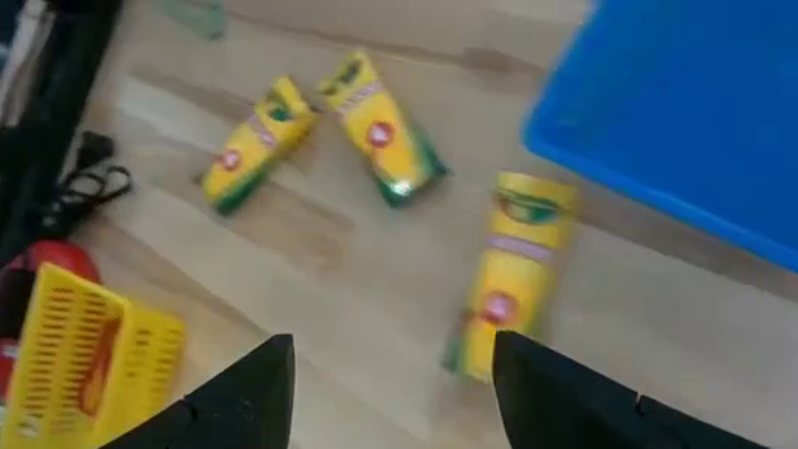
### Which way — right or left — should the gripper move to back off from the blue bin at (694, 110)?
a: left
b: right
a

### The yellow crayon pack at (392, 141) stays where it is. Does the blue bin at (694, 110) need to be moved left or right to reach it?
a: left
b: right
a

